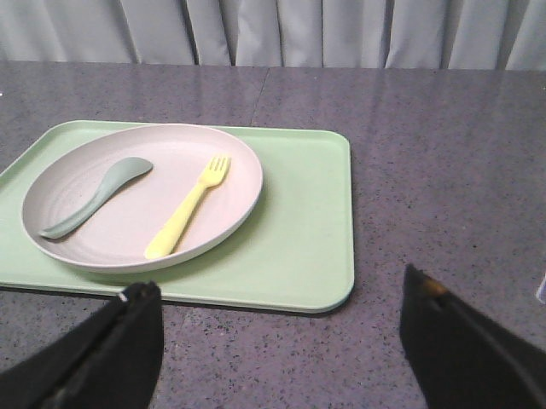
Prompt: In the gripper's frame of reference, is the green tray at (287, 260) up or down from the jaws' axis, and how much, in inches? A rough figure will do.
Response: Down by 4 inches

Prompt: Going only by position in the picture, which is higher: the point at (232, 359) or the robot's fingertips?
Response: The robot's fingertips

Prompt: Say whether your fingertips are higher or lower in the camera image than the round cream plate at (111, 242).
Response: Lower

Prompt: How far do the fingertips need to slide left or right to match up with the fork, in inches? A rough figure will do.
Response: Left by 4 inches

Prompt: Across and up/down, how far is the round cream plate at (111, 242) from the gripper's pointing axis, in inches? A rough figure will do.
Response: Left by 6 inches, then down by 4 inches

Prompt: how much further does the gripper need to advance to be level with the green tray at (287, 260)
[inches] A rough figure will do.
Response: 9 inches

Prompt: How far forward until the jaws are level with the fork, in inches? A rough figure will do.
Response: 9 inches

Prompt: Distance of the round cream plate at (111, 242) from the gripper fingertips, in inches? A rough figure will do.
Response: 12 inches

